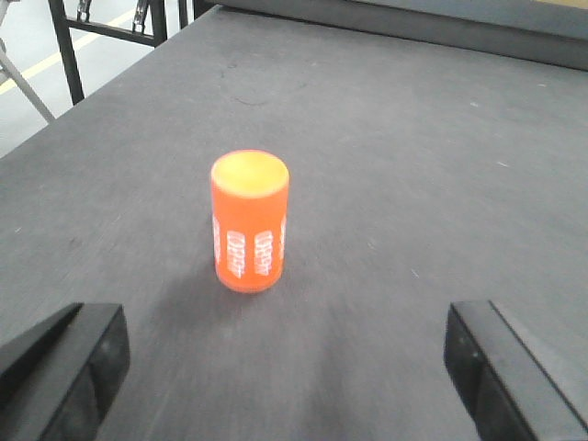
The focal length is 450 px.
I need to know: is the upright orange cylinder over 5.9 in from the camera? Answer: yep
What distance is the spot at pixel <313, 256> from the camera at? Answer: 12.7 in
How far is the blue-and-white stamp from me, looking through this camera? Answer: not in frame
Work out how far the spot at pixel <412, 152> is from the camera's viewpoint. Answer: 17.1 in
